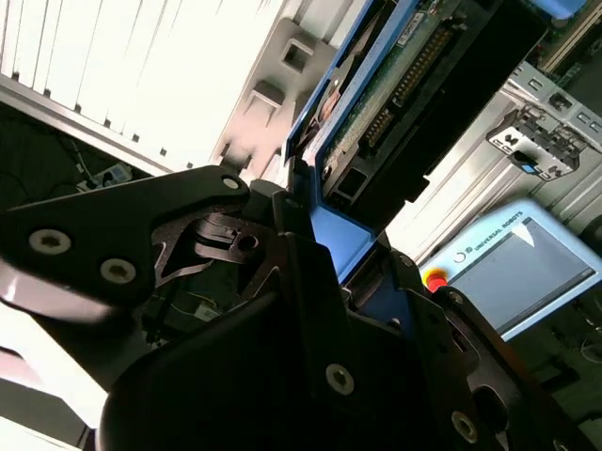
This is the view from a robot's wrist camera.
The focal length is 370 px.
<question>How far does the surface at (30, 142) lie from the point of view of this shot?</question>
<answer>1388 mm</answer>
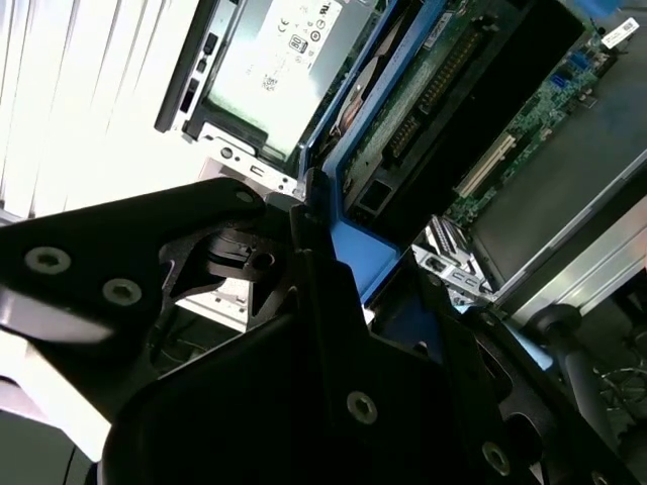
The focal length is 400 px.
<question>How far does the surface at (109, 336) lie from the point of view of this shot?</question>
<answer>64 mm</answer>
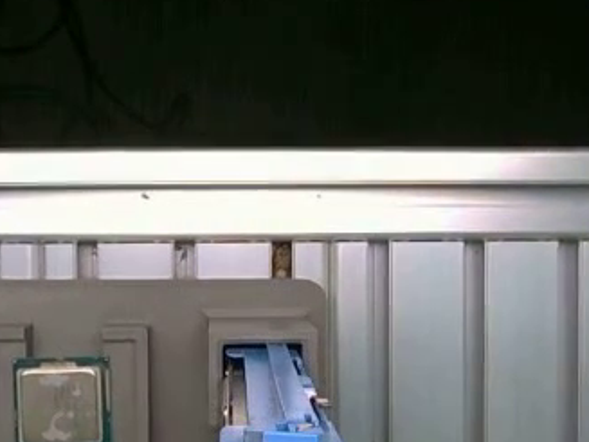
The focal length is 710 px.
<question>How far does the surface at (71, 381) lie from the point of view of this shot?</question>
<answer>266 mm</answer>
